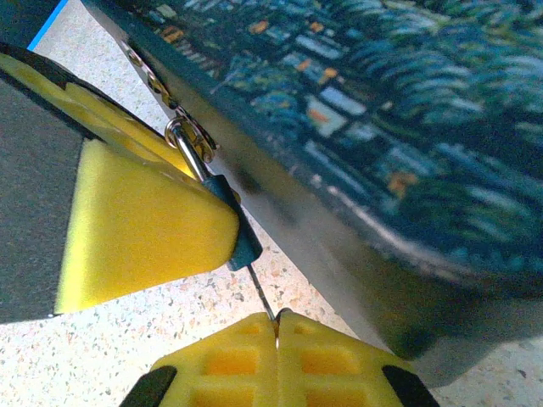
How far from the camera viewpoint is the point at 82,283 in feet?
0.21

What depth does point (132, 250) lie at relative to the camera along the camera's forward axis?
2.65 inches

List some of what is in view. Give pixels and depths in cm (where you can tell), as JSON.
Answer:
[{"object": "small dark padlock", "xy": [246, 248], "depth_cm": 8.6}, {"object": "thin key", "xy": [260, 289]}]

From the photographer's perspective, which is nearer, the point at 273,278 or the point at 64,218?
the point at 64,218

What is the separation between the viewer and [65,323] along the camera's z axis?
21.8cm

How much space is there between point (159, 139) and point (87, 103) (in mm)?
23

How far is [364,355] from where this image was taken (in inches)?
2.63

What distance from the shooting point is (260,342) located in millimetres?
73

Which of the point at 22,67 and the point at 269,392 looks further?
the point at 22,67

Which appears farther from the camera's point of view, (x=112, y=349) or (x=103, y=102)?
(x=112, y=349)

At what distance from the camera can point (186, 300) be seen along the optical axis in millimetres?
175

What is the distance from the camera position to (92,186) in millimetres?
60

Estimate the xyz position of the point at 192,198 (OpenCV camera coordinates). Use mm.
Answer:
(-18, -2, 73)

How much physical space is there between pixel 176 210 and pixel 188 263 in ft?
0.04

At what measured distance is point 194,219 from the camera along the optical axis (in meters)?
0.07

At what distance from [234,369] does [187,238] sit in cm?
3.1

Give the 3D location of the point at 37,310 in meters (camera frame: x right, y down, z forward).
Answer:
(-0.045, 0.020, 0.063)

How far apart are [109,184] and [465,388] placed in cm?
11.9
